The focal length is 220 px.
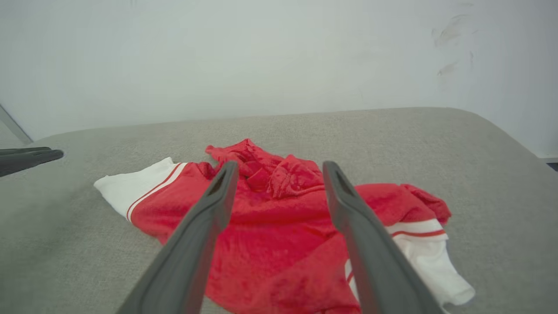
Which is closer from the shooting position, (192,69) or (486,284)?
(486,284)

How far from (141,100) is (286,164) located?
0.639 m

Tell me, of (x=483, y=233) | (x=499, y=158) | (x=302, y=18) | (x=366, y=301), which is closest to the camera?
(x=366, y=301)

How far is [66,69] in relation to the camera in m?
0.612

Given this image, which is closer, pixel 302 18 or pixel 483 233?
pixel 483 233

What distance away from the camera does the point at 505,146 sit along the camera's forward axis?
12.07 inches

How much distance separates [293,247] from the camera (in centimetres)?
19.2

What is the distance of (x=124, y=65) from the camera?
0.590 m

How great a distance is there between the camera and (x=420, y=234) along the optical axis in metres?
0.176

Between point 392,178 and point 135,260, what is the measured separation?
0.312m

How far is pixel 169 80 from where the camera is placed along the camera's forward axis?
60.7 cm

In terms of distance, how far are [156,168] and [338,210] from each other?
0.322m

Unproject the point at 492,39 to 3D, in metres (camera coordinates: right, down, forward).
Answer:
(0.507, -0.272, 0.471)

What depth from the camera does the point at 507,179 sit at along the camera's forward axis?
0.252 m

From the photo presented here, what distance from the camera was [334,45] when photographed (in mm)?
518

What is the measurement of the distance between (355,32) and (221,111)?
0.420 metres

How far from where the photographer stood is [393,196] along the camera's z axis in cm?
18.8

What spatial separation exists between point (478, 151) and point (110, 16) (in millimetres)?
828

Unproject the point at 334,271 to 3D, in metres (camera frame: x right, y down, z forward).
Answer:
(0.042, 0.087, 0.157)

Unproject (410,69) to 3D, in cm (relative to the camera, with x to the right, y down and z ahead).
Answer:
(33.8, -21.6, 53.3)

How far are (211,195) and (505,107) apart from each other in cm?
82.6

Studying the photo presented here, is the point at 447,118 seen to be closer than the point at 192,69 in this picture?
Yes

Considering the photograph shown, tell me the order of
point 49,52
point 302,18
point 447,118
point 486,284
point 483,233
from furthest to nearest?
point 49,52 → point 302,18 → point 447,118 → point 483,233 → point 486,284
